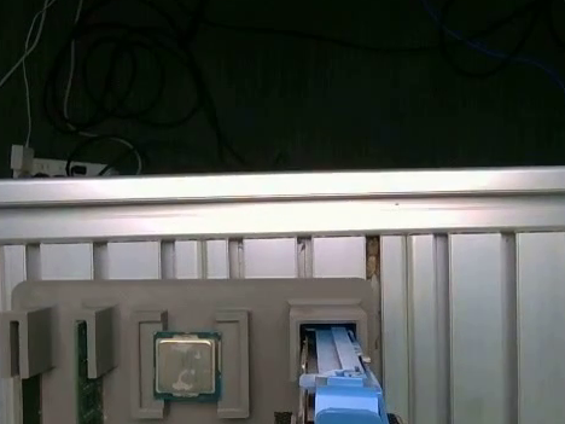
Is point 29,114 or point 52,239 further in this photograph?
point 29,114

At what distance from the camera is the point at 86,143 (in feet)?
3.789

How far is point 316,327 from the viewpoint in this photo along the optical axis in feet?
0.772

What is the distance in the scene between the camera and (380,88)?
1.113m

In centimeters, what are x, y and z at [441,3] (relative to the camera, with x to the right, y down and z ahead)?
(36.9, -48.3, 111.7)

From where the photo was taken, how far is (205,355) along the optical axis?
0.845 ft

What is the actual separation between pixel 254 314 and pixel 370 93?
3.062 feet

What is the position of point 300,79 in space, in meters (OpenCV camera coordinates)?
(0.042, -0.304, 1.125)

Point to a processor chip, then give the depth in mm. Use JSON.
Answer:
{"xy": [188, 367], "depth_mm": 257}

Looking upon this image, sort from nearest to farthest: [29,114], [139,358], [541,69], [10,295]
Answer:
[139,358], [10,295], [541,69], [29,114]

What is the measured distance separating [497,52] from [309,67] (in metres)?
0.440

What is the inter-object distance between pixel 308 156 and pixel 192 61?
34.8 centimetres

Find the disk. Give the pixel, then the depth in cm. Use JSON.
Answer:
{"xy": [336, 358], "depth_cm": 17.6}

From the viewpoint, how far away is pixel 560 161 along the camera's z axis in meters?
1.083

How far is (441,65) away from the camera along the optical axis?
1110 mm

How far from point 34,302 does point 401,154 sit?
942 mm

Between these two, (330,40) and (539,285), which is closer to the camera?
(539,285)

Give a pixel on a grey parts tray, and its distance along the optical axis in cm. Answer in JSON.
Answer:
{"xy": [254, 297], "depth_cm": 27.0}

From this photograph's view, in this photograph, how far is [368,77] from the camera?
1116 millimetres

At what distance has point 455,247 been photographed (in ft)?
0.901
